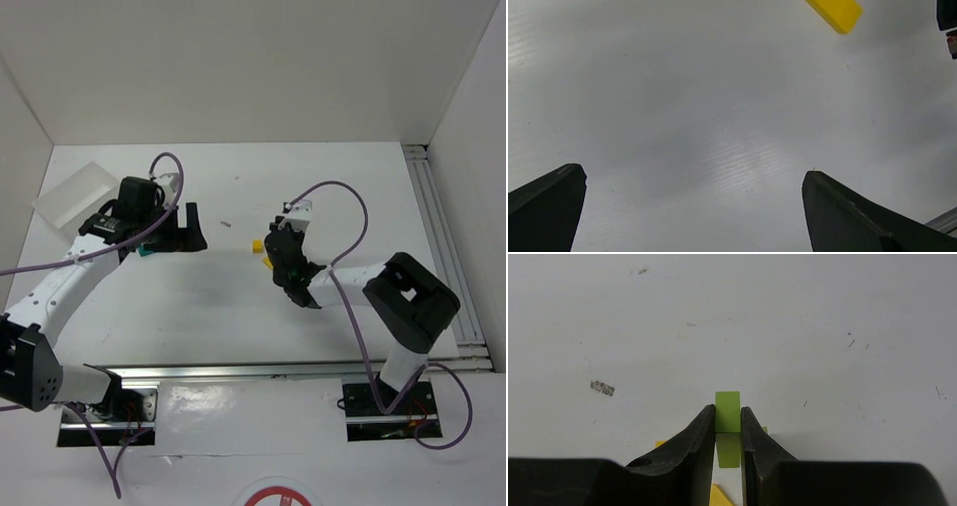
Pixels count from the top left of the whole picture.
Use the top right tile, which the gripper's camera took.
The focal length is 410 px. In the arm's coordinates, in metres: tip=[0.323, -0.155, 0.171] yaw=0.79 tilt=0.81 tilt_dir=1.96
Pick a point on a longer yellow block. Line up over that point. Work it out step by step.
Longer yellow block: pixel (832, 1)
Spot straight below the gripper: (618, 123)
Error right in the image ≈ 0.172 m
Error up in the image ≈ 0.095 m
Image right, in the arm's axes = (cos(yaw), sin(yaw)) = (cos(0.79), sin(0.79)) = (0.704, 0.710)
Image up, in the arm's axes = (-sin(yaw), cos(yaw)) = (-0.710, 0.704)
Move = error right * image right + error up * image up = 0.172 * (0.704, 0.710) + 0.095 * (-0.710, 0.704) = (0.054, 0.189) m
New position = tip + move = (0.323, -0.155) + (0.054, 0.189) = (0.377, 0.034) m
Distance to move = sqrt(0.054^2 + 0.189^2) = 0.197 m
Lined up already (within 0.02 m)? 0.197 >= 0.02, so no
